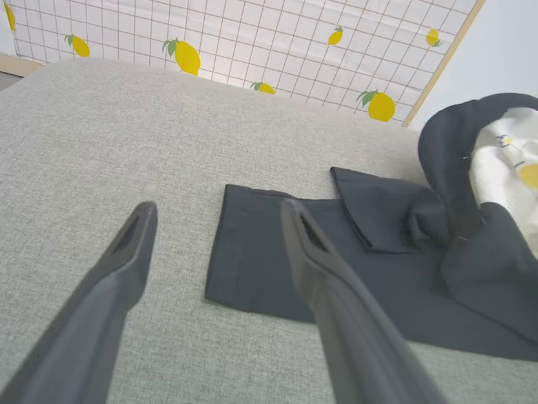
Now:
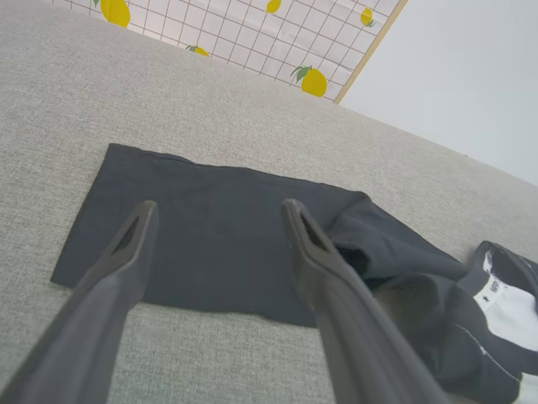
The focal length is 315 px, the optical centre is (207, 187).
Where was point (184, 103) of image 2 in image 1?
[277, 144]
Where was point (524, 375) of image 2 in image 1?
out of view
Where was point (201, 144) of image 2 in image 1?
[300, 181]
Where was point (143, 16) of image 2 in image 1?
[211, 61]
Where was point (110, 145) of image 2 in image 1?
[227, 186]
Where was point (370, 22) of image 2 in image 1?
[437, 42]
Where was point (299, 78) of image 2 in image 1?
[365, 103]
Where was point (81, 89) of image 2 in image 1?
[194, 140]
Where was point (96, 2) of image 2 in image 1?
[171, 53]
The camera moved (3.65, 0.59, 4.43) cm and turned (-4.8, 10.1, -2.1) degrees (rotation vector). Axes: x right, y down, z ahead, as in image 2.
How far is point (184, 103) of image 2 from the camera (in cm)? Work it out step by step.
Match in image 1: (277, 144)
Lens distortion: small
With the camera's turn undone = (277, 144) rotated by (4.8, -10.1, 2.1) degrees = (223, 120)
Shift in x = 223 − 184 = 39 px
Pixels from centre = 223 − 207 = 16 px
Depth = (focal length × move right − pixels from centre × move ahead) / shift = (315 × 3.65 − 16 × 4.43) / 39 = (1149.75 − 70.88) / 39 = 1078.87 / 39 = 27.7 cm
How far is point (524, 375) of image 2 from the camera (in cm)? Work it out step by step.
Match in image 1: out of view, so can't triangulate
Estimated depth ≈ 16.0 cm
